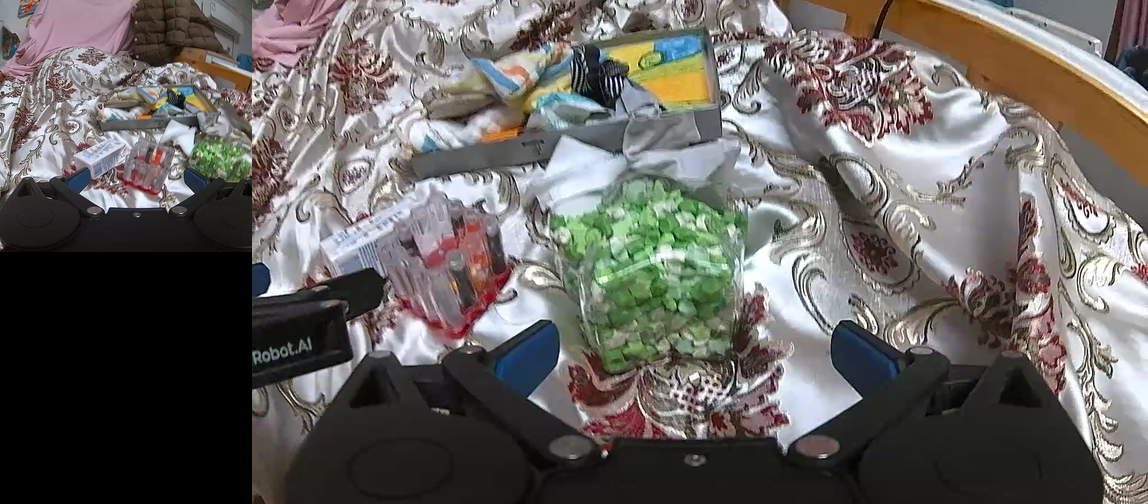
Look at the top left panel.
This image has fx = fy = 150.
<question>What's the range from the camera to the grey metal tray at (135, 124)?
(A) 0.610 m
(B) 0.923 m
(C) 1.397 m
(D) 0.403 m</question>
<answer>(D)</answer>
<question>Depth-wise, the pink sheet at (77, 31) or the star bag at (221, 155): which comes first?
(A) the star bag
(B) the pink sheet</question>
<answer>(A)</answer>
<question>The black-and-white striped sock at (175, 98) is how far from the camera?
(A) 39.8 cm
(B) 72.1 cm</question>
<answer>(A)</answer>
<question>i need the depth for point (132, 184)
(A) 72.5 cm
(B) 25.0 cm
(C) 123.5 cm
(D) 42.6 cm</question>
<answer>(B)</answer>
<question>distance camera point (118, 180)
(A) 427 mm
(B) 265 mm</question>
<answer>(B)</answer>
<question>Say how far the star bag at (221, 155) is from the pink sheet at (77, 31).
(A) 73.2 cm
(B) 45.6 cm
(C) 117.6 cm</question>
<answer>(C)</answer>
